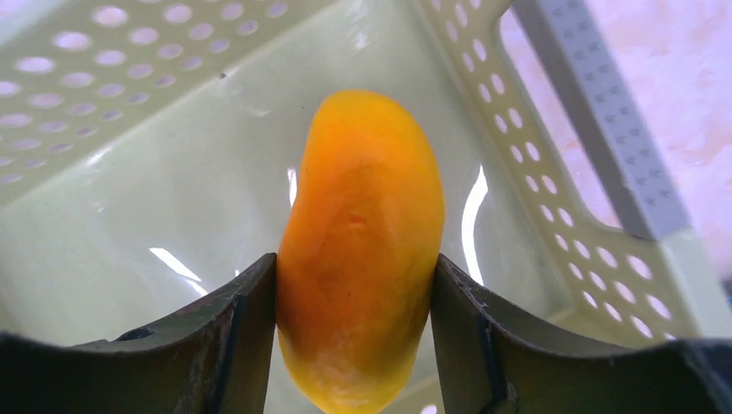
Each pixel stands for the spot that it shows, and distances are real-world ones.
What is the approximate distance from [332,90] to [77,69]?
101mm

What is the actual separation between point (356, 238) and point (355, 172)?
0.020m

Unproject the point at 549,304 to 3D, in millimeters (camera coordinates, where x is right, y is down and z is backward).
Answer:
(93, 48, -189)

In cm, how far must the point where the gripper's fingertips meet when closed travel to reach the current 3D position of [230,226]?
8.0

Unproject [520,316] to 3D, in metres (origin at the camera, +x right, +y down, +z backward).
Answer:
(0.036, 0.025, -0.087)

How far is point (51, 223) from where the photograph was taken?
0.199 metres

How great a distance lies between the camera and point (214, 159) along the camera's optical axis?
18.9 cm

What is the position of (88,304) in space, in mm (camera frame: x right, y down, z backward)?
(-153, 53, -203)

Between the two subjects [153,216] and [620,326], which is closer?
[620,326]

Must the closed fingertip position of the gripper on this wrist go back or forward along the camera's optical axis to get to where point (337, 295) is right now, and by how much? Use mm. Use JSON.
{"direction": "back", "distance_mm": 35}

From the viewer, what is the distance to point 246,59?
0.182m

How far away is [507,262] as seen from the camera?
0.616 ft

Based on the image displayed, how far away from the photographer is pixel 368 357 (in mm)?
116

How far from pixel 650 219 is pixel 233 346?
11.5cm

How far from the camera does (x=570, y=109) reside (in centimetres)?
11.1

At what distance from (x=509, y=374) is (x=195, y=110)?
18.2cm

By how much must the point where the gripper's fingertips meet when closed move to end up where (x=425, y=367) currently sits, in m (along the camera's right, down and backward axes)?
(0.036, 0.063, -0.048)

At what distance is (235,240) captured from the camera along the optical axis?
19.4cm

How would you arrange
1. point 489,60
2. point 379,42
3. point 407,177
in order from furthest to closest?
1. point 379,42
2. point 489,60
3. point 407,177

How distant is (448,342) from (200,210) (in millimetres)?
143

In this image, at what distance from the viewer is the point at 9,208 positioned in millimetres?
199

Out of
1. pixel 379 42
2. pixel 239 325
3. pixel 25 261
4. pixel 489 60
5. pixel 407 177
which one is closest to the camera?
pixel 239 325

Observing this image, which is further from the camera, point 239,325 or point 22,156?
point 22,156

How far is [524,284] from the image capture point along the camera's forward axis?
189 mm

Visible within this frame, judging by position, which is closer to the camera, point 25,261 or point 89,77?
point 89,77

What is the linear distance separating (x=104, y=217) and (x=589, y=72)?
0.226m

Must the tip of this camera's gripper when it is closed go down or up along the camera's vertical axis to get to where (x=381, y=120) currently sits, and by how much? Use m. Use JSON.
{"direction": "up", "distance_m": 0.050}
